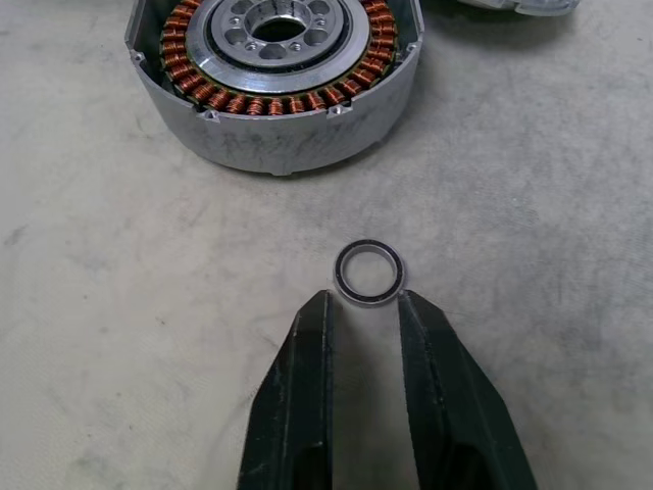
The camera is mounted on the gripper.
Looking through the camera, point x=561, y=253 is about 11.7cm away.
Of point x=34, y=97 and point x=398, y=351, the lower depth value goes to point x=398, y=351.
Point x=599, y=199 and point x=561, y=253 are 2.5cm apart.
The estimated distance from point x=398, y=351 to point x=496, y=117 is 9.1cm.
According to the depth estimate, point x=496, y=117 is 14.0cm from the camera.
